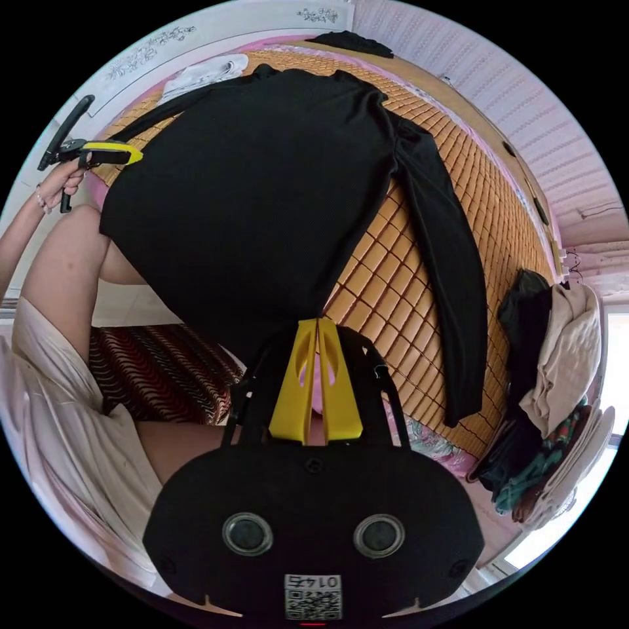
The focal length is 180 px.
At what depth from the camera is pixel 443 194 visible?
0.232 meters

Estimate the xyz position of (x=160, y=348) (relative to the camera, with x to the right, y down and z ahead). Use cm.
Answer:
(-39.5, 7.1, 37.5)

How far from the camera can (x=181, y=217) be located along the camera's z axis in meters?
0.191

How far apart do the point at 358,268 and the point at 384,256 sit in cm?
4.4

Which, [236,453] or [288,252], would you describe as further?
[288,252]

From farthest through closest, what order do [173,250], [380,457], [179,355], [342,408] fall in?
[179,355] > [173,250] > [342,408] > [380,457]

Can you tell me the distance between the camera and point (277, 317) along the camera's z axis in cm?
21.3

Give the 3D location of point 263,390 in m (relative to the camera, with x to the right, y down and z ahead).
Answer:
(-0.021, 0.029, 0.072)

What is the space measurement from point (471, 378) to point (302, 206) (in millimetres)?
382

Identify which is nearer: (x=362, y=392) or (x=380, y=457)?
(x=380, y=457)

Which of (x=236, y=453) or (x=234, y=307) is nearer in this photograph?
(x=236, y=453)

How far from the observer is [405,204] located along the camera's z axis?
0.233m

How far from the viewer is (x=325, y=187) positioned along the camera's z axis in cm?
21.1

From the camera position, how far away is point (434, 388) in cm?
24.0

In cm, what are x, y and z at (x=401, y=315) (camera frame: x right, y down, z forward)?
(12.0, -0.8, 23.2)

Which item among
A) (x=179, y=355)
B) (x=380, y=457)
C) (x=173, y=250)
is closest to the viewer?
(x=380, y=457)

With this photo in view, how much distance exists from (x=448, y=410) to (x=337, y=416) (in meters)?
0.306

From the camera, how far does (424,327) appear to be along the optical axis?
23.6 centimetres

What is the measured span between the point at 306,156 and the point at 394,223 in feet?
0.539

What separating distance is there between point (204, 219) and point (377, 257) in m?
0.238

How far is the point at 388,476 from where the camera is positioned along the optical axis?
3.9cm

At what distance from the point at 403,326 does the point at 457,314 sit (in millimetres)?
103

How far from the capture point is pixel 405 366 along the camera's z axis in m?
0.233
